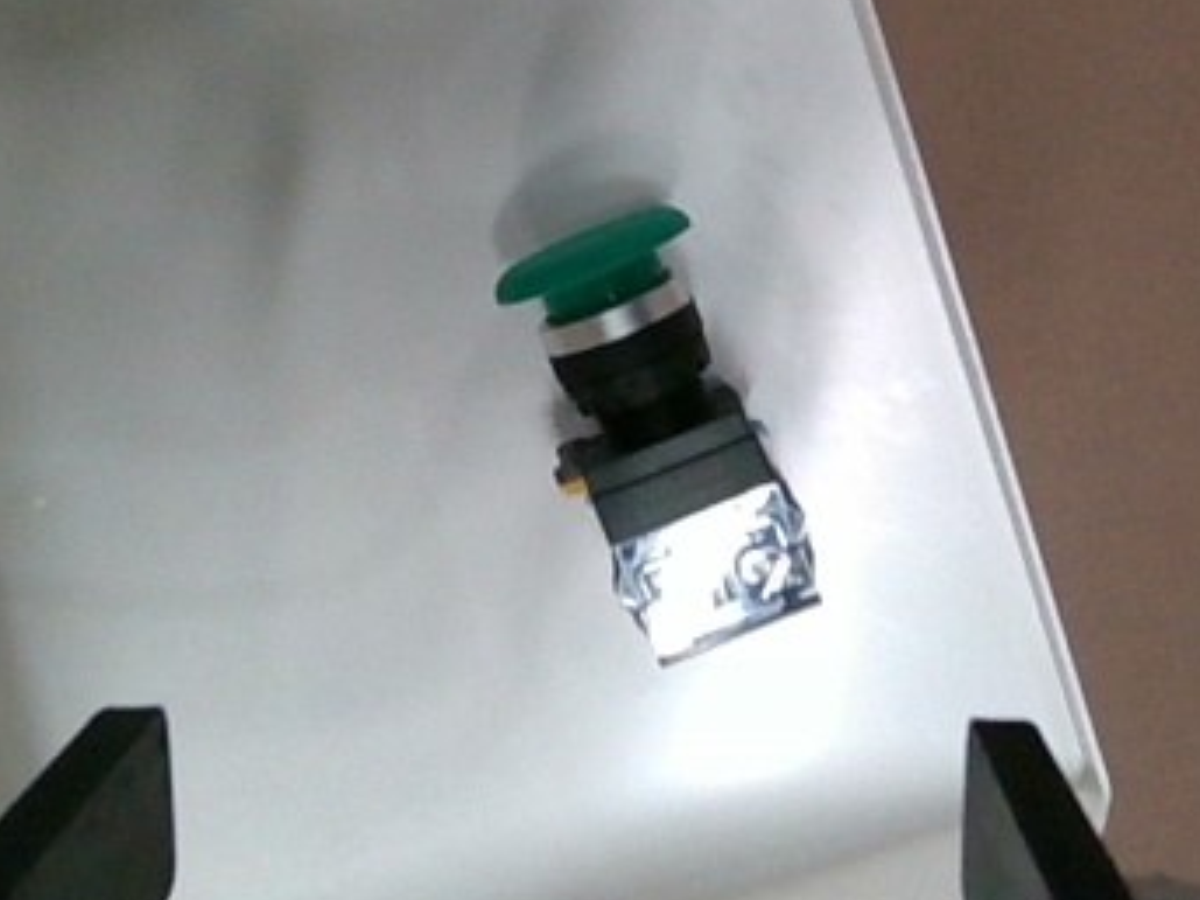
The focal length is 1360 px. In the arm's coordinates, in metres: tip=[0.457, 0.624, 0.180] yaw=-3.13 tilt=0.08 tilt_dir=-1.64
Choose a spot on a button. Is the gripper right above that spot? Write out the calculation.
Button: pixel (645, 411)
Spot straight below the gripper: (603, 569)
Gap right in the image: about 0.008 m
Gap up in the image: about 0.028 m
Image right, in the arm's axes = (cos(yaw), sin(yaw)) = (cos(-3.13), sin(-3.13)) = (-1.000, -0.012)
Image up, in the arm's axes = (-sin(yaw), cos(yaw)) = (0.012, -1.000)
Move = gap right * image right + gap up * image up = 0.008 * (-1.000, -0.012) + 0.028 * (0.012, -1.000) = (-0.008, -0.028) m
Target = tip + move = (0.457, 0.624) + (-0.008, -0.028) = (0.449, 0.596) m
Distance to move = sqrt((-0.008)^2 + (-0.028)^2) = 0.029 m
Lined up (within 0.02 m)? 0.029 >= 0.02, so no
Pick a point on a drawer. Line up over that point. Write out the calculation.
Drawer: pixel (71, 113)
Spot straight below the gripper: (603, 569)
Gap right in the image: about -0.106 m
Gap up in the image: about 0.086 m
Image right, in the arm's axes = (cos(yaw), sin(yaw)) = (cos(-3.13), sin(-3.13)) = (-1.000, -0.012)
Image up, in the arm's axes = (-sin(yaw), cos(yaw)) = (0.012, -1.000)
Move = gap right * image right + gap up * image up = -0.106 * (-1.000, -0.012) + 0.086 * (0.012, -1.000) = (0.107, -0.085) m
Target = tip + move = (0.457, 0.624) + (0.107, -0.085) = (0.564, 0.539) m
Distance to move = sqrt(0.107^2 + (-0.085)^2) = 0.137 m
Lined up already (within 0.02 m)? 0.137 >= 0.02, so no
